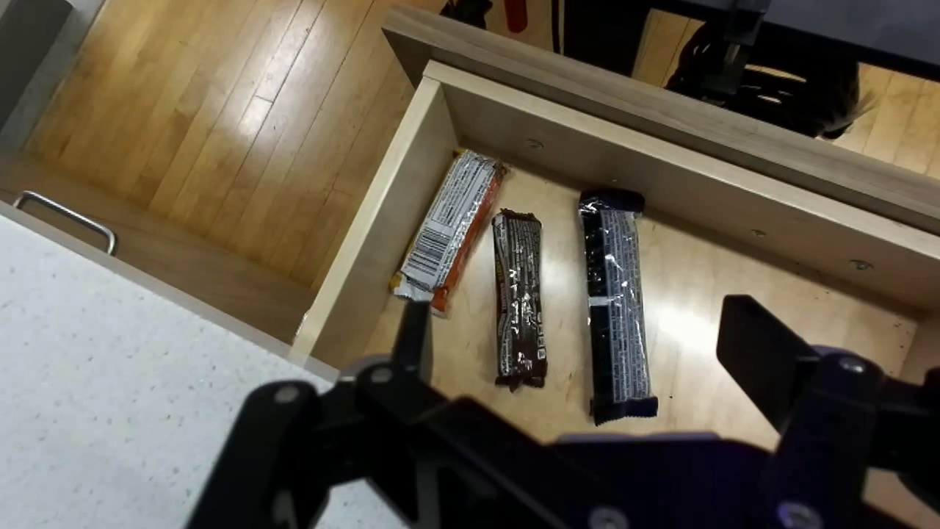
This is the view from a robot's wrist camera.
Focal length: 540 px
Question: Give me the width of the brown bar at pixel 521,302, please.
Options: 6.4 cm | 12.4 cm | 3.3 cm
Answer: 3.3 cm

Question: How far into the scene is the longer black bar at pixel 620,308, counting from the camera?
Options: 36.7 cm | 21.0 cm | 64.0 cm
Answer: 36.7 cm

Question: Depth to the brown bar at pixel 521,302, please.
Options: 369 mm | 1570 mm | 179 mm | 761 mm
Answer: 369 mm

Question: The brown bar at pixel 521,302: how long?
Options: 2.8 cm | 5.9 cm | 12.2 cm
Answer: 12.2 cm

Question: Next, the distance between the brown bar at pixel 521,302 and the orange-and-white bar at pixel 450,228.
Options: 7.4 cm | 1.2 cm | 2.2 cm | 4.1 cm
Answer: 7.4 cm

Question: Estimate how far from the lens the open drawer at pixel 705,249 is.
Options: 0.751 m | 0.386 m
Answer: 0.386 m

